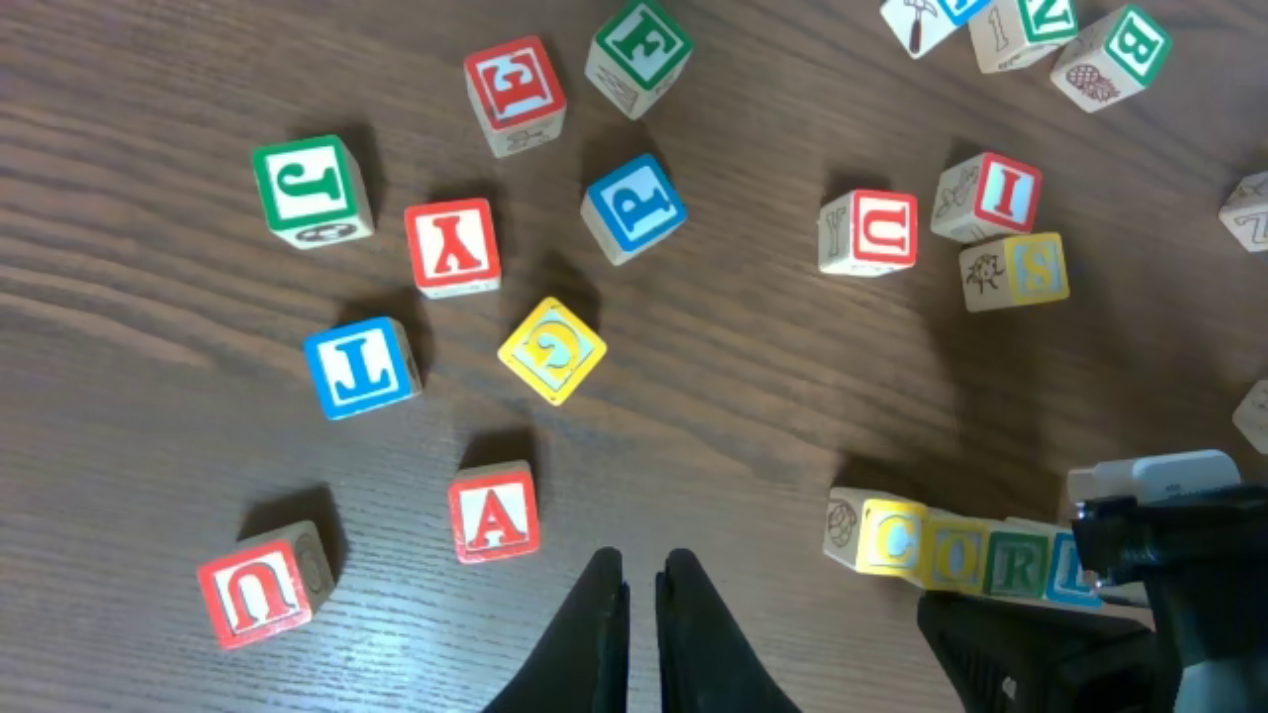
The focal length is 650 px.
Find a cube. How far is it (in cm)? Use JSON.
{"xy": [631, 204], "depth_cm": 24.5}
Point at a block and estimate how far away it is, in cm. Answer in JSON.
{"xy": [310, 185], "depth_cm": 22.3}
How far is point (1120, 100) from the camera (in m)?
0.328
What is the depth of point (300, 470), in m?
0.248
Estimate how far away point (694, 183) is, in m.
0.282
